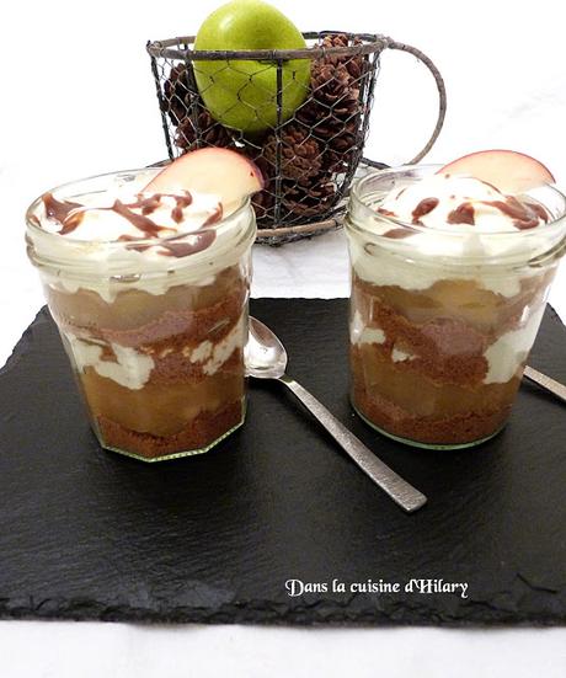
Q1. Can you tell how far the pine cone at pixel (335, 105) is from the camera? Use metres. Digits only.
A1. 0.587

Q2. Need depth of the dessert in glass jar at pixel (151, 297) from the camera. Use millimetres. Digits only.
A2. 403

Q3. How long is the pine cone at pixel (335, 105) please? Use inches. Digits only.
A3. 2.9

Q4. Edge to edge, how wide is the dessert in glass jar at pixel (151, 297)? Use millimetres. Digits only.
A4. 76

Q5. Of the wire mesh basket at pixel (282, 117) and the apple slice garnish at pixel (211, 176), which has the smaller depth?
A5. apple slice garnish

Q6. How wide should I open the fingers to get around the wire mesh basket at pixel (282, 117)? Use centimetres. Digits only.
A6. 15.0

